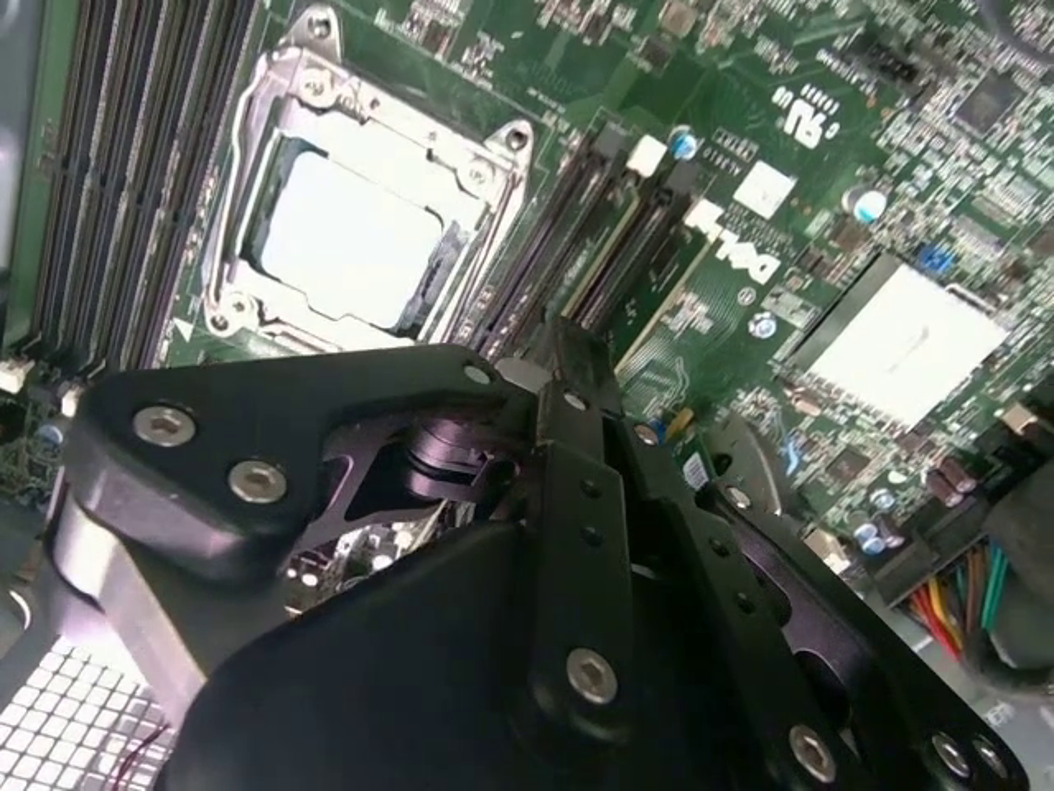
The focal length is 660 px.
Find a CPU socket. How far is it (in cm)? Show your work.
Location: (359, 229)
Edges: (231, 150), (485, 277)
Size in the image = sqrt((485 - 231)**2 + (277 - 150)**2) = 284 px
Actual size ~ 7.7 cm
Depth = focal length * actual size / size in the image = 660 * 7.7 / 284 = 17.9 cm
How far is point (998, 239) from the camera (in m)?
0.19
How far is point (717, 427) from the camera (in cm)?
19.5
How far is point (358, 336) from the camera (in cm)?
20.2
